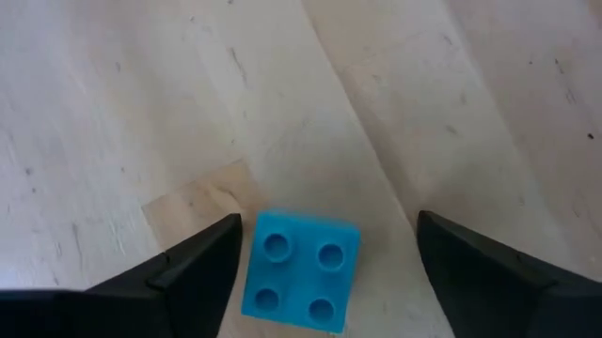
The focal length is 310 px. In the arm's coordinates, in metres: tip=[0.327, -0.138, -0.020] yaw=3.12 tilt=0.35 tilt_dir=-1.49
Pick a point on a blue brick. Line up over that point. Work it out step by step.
Blue brick: at (304, 252)
Going straight down, the gripper lands at: (331, 225)
Error right in the picture ≈ -0.009 m
Error up in the picture ≈ -0.004 m
Picture right, in the arm's axes = (cos(yaw), sin(yaw)) = (cos(3.12), sin(3.12)) = (-1.000, 0.022)
Picture up, in the arm's axes = (-sin(yaw), cos(yaw)) = (-0.022, -1.000)
Move = error right · picture right + error up · picture up = -0.009 · (-1.000, 0.022) + (-0.004) · (-0.022, -1.000) = (0.009, 0.004) m
Target = tip + move = (0.327, -0.138) + (0.009, 0.004) = (0.336, -0.134) m
Length of the move = √(0.009² + 0.004²) = 0.010 m
Lined up already (within 0.02 m)? 0.010 < 0.02, so yes
